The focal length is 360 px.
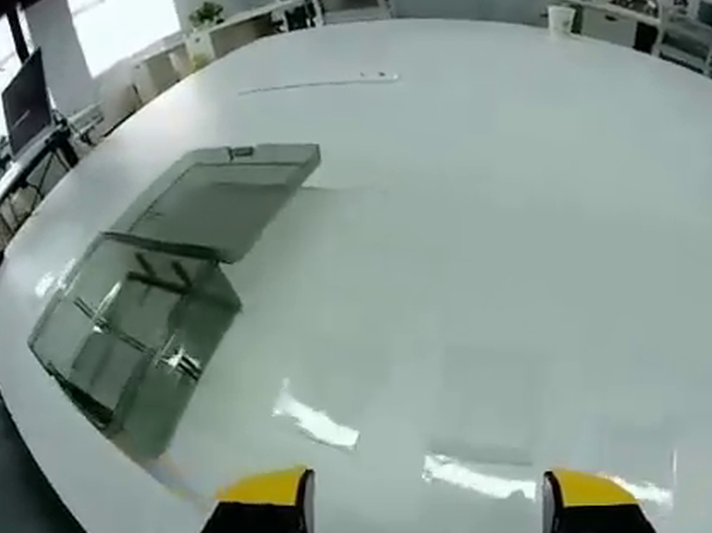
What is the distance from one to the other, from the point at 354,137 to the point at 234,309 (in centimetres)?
21.6

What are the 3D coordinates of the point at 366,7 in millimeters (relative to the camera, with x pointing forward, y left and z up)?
(1792, 16, 1585)

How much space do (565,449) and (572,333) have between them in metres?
0.065

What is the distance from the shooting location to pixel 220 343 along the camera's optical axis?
8.22 inches

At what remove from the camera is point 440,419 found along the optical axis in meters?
0.152

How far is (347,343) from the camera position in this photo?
191mm

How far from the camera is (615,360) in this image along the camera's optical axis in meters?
0.148

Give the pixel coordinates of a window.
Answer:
(114, 33)

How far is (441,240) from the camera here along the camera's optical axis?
229 millimetres

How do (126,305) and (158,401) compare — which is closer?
(158,401)

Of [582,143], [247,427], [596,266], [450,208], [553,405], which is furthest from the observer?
[582,143]

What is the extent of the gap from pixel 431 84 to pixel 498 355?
1.279 ft

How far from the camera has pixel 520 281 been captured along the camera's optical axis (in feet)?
0.638

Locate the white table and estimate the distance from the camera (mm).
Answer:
(524,239), 216 mm

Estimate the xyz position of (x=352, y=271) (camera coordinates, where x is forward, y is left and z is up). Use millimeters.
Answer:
(225, 2, -3)

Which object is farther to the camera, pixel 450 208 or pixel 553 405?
pixel 450 208

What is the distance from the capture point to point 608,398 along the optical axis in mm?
136

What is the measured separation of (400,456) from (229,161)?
0.277m

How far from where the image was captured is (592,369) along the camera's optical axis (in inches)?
5.86
